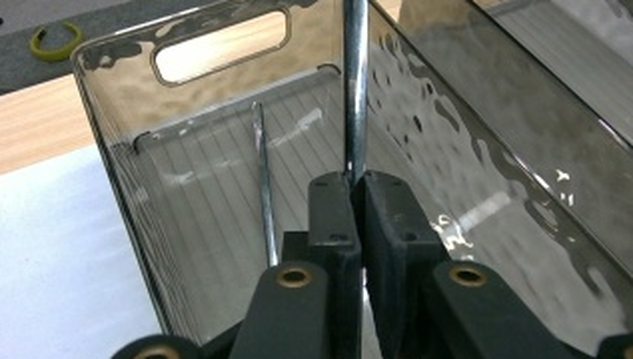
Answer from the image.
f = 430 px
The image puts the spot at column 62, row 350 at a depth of 210 millimetres.
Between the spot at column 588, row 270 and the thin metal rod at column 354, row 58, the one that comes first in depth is the thin metal rod at column 354, row 58.
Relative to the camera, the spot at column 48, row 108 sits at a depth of 321 millimetres.
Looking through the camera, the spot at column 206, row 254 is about 235 millimetres away.
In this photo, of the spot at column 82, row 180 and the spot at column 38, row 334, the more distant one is the spot at column 82, row 180.
